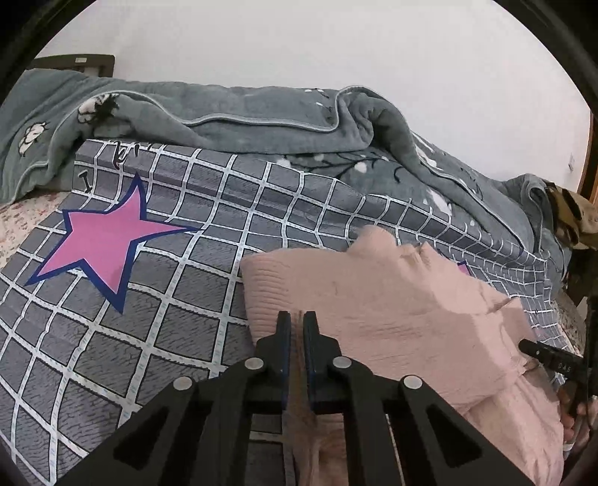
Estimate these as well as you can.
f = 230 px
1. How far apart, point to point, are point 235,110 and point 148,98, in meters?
Estimated: 0.130 m.
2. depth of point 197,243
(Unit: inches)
The depth is 7.5 in.
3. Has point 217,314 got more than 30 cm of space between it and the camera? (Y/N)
N.
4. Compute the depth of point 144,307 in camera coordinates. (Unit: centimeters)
The depth is 12.7 cm.
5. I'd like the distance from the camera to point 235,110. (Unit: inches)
Approximately 10.5 in.
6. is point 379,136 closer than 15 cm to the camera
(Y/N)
N.
